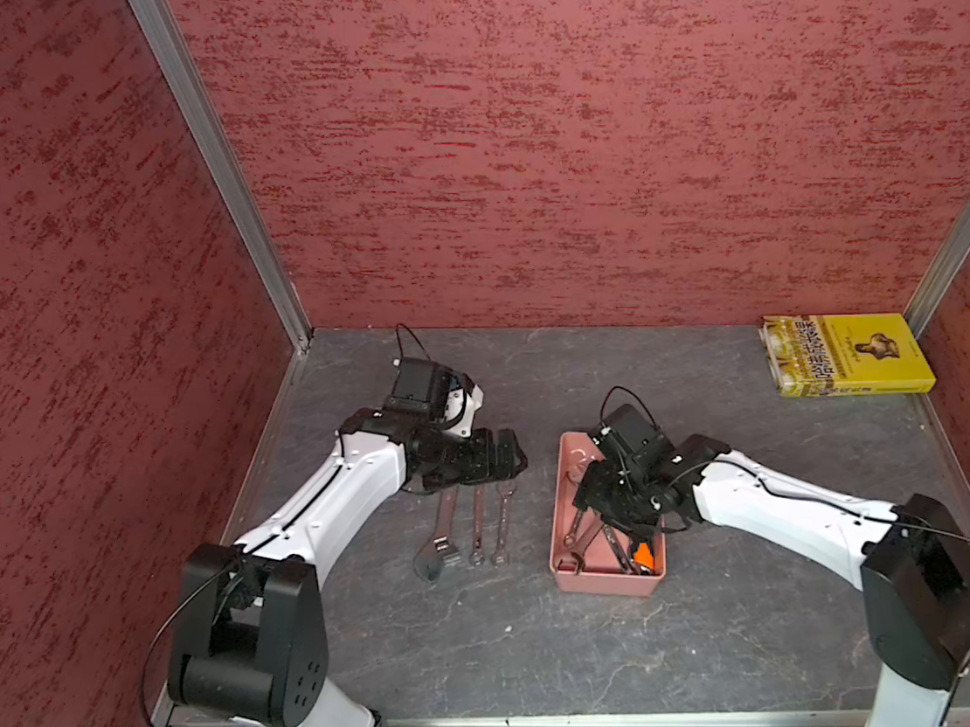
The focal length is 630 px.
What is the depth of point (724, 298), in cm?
121.3
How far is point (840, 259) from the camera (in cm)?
113.8
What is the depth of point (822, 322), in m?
1.21
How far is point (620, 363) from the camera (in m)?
1.20
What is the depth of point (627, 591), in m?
0.90
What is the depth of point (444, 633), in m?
0.87
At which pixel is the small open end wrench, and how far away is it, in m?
(502, 557), 0.940 m
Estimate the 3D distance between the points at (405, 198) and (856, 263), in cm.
80.0
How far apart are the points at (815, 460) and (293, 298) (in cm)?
98.6
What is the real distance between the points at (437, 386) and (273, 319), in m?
0.62
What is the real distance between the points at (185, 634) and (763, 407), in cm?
92.6
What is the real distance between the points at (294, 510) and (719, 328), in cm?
91.8
